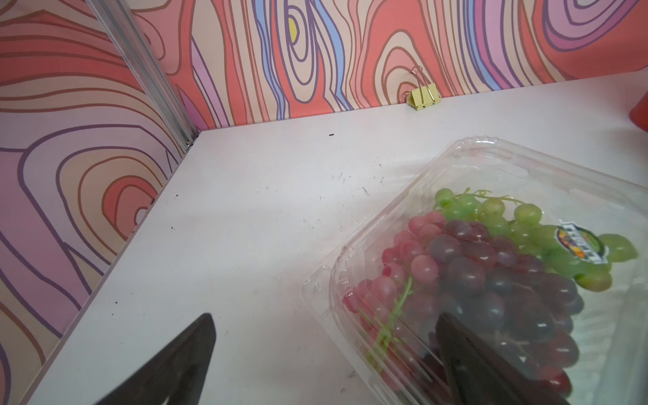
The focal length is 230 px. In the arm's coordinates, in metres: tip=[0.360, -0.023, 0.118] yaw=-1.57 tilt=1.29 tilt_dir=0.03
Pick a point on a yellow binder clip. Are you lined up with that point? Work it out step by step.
Yellow binder clip: at (422, 97)
Going straight down, the gripper lands at: (341, 382)
Offset right in the picture ≈ 0.166 m
Offset up in the picture ≈ 0.377 m
Picture right, in the arm's axes = (cos(yaw), sin(yaw)) = (cos(-1.57), sin(-1.57)) = (0.001, -1.000)
Picture up, in the arm's axes = (-sin(yaw), cos(yaw)) = (1.000, 0.001)
Move = offset right × picture right + offset up × picture up = 0.166 × (0.001, -1.000) + 0.377 × (1.000, 0.001) = (0.377, -0.166) m
Target = tip + move = (0.360, -0.023) + (0.377, -0.166) = (0.737, -0.189) m
Length of the move = √(0.377² + (-0.166)²) = 0.412 m
Lined up (within 0.02 m)? 0.412 ≥ 0.02, so no
